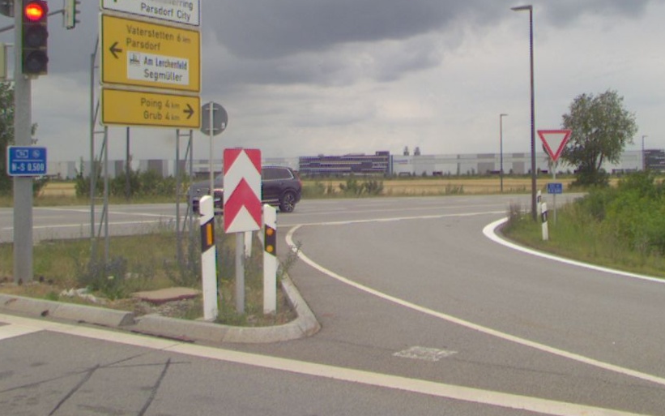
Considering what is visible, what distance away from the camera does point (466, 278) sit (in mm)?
11867

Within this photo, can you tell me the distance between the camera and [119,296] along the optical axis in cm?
837

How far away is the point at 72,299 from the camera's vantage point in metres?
8.57

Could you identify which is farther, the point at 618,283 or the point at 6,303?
the point at 618,283

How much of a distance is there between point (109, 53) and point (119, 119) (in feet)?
3.26

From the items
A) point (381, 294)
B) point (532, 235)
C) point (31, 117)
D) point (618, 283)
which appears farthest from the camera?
point (31, 117)

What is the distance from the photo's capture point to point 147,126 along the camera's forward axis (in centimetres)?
1303

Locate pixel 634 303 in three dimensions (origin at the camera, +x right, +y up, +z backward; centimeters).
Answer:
(365, -110, -956)

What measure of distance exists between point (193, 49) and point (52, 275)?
15.2 ft

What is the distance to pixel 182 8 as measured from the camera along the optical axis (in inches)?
532

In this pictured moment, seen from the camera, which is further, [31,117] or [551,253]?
[31,117]

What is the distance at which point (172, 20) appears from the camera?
1337cm

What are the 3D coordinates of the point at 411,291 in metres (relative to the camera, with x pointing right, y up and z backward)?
(1.01, -0.99, -10.01)

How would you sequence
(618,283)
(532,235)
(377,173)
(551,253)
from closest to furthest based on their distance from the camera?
1. (618,283)
2. (551,253)
3. (532,235)
4. (377,173)

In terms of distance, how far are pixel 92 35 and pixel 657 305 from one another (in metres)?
8.97

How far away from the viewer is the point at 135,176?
44784 mm

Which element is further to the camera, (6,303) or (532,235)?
(532,235)

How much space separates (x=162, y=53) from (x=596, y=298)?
7804mm

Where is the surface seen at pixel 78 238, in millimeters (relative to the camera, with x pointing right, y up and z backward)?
(-5286, -589, -16826)

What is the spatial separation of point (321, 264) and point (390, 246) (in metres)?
4.95

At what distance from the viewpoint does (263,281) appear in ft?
30.5

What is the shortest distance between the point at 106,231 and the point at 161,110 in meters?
7.38

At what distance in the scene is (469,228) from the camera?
24862 millimetres
